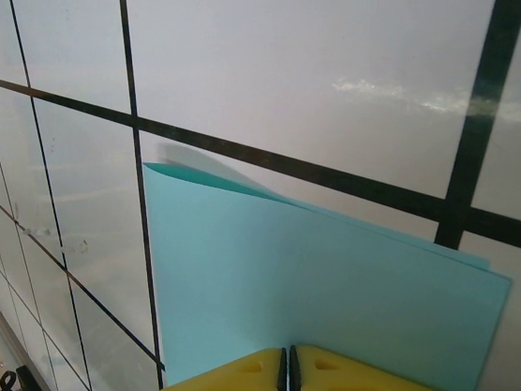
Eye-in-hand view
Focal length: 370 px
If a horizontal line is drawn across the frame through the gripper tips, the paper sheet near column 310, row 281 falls above it.
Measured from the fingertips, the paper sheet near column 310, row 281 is 25 mm away.
